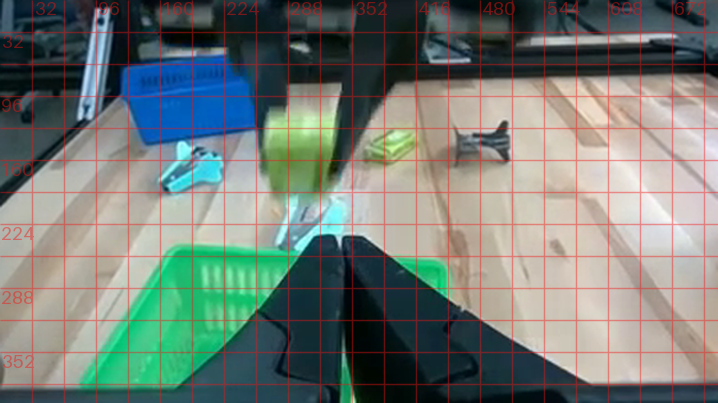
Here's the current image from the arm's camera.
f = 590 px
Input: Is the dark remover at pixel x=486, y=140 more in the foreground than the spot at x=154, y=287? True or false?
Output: false
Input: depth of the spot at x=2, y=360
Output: Its depth is about 0.330 meters.
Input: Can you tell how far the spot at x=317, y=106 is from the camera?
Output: Around 0.696 meters.
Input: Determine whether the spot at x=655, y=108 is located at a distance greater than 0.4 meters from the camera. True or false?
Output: true
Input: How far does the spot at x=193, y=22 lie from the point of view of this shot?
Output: The camera is 0.299 meters from the spot at x=193, y=22.
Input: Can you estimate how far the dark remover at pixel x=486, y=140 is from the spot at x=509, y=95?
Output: Roughly 0.169 meters in a straight line.
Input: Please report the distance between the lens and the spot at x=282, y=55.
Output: Around 0.260 meters.
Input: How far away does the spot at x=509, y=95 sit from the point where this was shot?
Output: 0.692 meters or so.
